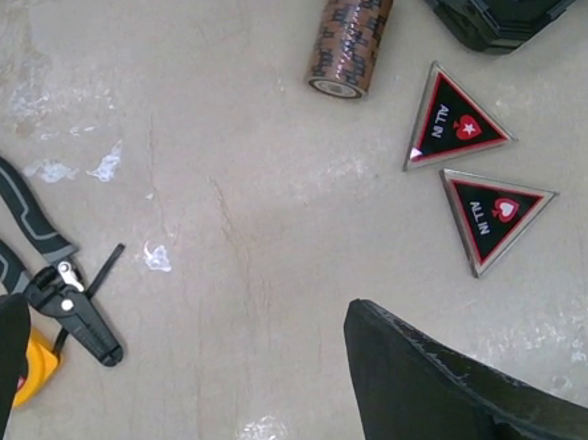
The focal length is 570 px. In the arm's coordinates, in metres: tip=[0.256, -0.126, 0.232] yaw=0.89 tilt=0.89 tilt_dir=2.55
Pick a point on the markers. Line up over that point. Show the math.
Markers: at (451, 133)
Going straight down, the gripper lands at: (238, 266)
Error right in the image ≈ 0.132 m
Error up in the image ≈ 0.084 m
Image right, in the arm's axes = (cos(yaw), sin(yaw)) = (cos(0.89), sin(0.89)) = (0.629, 0.777)
Image up, in the arm's axes = (-sin(yaw), cos(yaw)) = (-0.777, 0.629)
Move = error right · image right + error up · image up = 0.132 · (0.629, 0.777) + 0.084 · (-0.777, 0.629) = (0.018, 0.155) m
Target = tip + move = (0.256, -0.126) + (0.018, 0.155) = (0.274, 0.029) m
Distance to move = √(0.018² + 0.155²) = 0.156 m
Lined up to begin with (within 0.02 m)? 0.156 ≥ 0.02, so no
